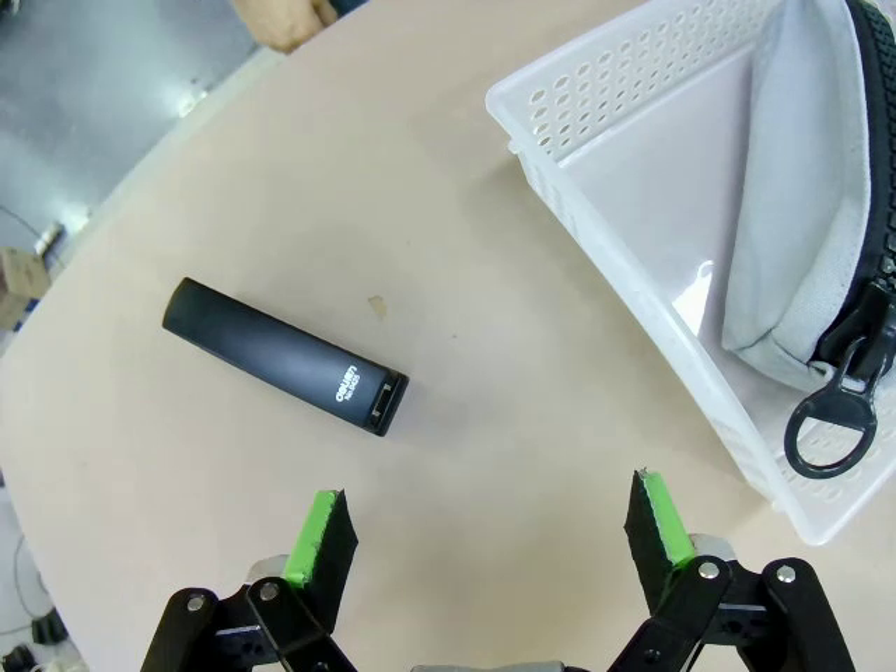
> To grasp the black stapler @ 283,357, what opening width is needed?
1.1 inches
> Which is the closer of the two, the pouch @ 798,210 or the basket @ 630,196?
the pouch
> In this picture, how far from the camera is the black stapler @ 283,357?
8.6 inches
